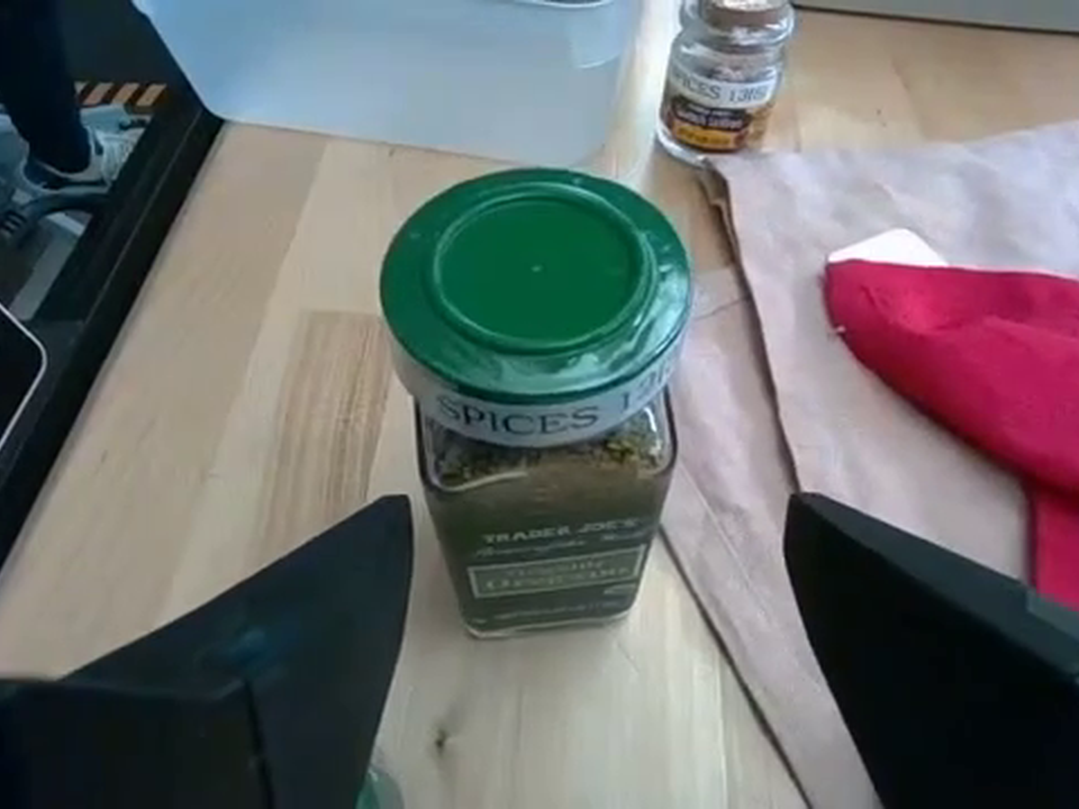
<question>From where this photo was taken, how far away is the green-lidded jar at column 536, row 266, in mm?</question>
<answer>The depth is 104 mm.</answer>
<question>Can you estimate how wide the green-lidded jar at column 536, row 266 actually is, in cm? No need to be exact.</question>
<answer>Around 4 cm across.</answer>
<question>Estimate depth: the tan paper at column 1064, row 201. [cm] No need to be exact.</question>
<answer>Somewhere near 26 cm.</answer>
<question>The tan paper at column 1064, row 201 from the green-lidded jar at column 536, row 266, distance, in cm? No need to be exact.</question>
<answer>Close to 25 cm.</answer>
